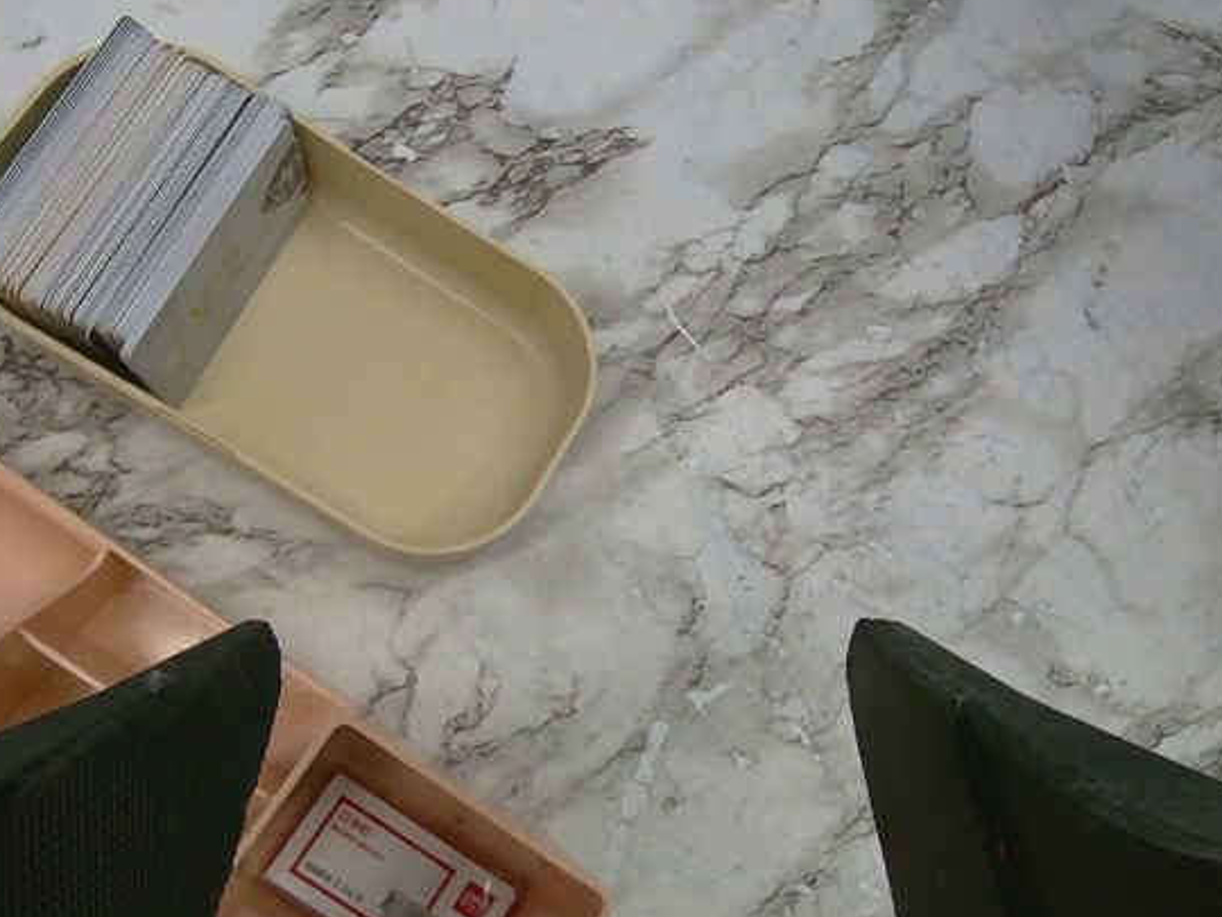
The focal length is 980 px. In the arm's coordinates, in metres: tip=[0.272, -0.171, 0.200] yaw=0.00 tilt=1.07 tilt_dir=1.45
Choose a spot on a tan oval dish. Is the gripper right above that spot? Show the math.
Tan oval dish: pixel (399, 381)
Going straight down, the gripper lands at: (464, 676)
Offset right in the image ≈ -0.025 m
Offset up in the image ≈ 0.099 m
Image right, in the arm's axes = (cos(yaw), sin(yaw)) = (cos(0.00), sin(0.00)) = (1.000, 0.000)
Image up, in the arm's axes = (-sin(yaw), cos(yaw)) = (0.000, 1.000)
Move = offset right × image right + offset up × image up = -0.025 × (1.000, 0.000) + 0.099 × (0.000, 1.000) = (-0.025, 0.099) m
New position = tip + move = (0.272, -0.171) + (-0.025, 0.099) = (0.247, -0.072) m
Distance to move = √((-0.025)² + 0.099²) = 0.102 m
Lined up (within 0.02 m)? 0.102 ≥ 0.02, so no
